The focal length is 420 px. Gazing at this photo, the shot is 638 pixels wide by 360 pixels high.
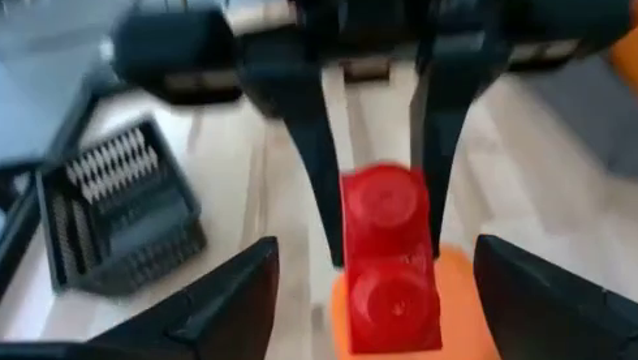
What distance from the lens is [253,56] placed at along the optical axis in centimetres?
15.4

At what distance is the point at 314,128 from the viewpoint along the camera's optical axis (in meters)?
0.16

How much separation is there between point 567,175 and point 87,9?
364.7cm

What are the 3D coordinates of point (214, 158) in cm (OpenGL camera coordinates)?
(-10.6, 2.2, -43.3)

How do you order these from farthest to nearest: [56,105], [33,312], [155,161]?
[56,105] → [155,161] → [33,312]

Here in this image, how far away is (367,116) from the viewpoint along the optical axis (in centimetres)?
42.2

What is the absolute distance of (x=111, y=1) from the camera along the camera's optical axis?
317.3cm

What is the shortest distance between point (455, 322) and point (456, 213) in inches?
5.75

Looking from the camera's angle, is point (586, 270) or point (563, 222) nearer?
point (586, 270)

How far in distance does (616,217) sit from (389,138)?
192 millimetres

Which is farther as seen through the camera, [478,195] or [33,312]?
[33,312]

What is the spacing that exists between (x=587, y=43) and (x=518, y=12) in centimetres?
3.2

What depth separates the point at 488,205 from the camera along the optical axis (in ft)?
1.06

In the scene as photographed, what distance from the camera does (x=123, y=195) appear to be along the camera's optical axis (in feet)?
1.39

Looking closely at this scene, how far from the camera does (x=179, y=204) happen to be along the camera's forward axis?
40.1cm

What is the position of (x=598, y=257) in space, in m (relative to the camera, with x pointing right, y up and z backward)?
(0.190, -0.053, -0.275)

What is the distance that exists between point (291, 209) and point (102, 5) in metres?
3.47

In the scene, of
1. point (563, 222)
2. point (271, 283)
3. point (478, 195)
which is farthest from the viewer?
point (478, 195)

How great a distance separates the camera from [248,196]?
0.39 m

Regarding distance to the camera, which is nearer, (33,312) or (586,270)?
(586,270)

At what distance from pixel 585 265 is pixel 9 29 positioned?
4.03 meters

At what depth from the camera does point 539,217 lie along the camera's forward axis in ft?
1.00

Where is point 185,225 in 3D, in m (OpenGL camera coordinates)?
(-0.099, -0.033, -0.318)
